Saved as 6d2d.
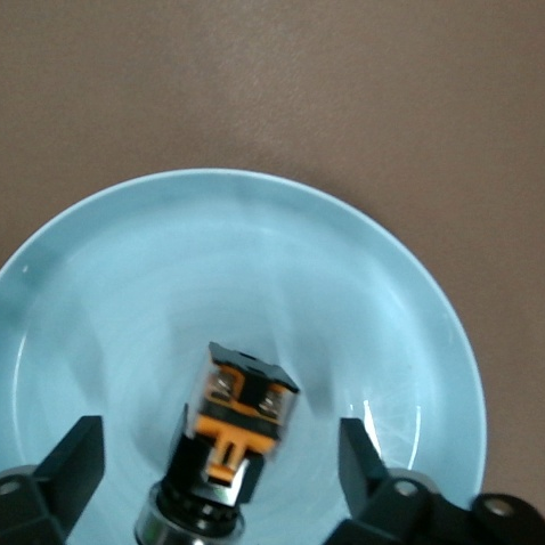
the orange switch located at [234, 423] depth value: 13cm
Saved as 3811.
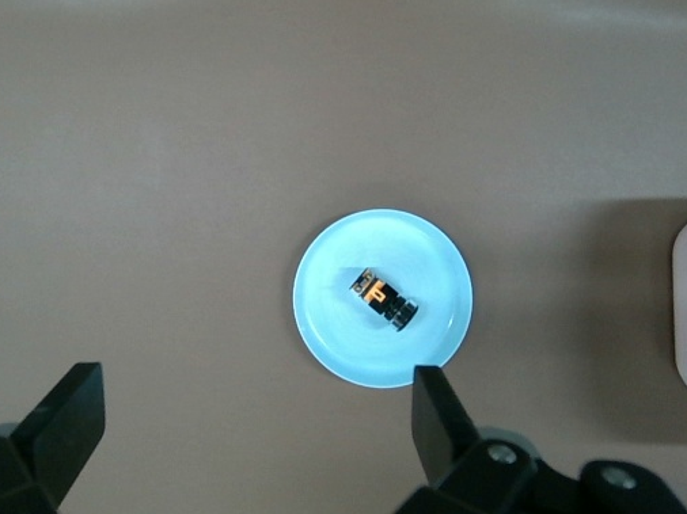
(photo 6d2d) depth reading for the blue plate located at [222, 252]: 16cm
